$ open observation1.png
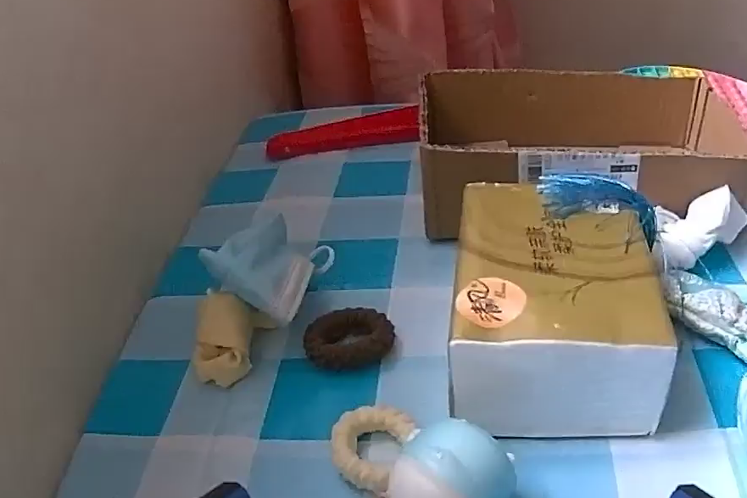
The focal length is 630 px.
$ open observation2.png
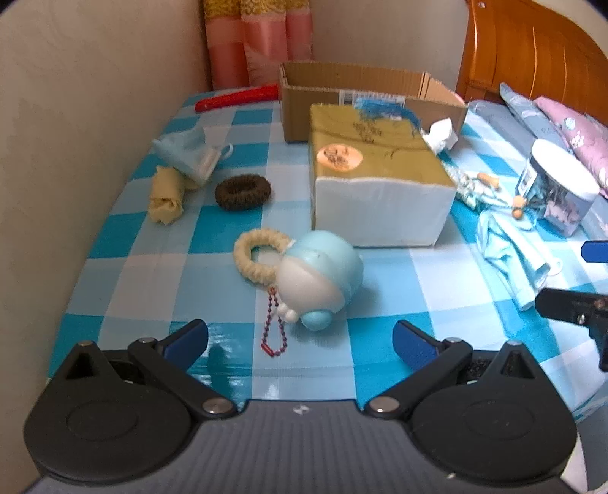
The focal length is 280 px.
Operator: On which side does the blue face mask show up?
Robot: left
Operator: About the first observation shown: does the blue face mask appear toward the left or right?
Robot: left
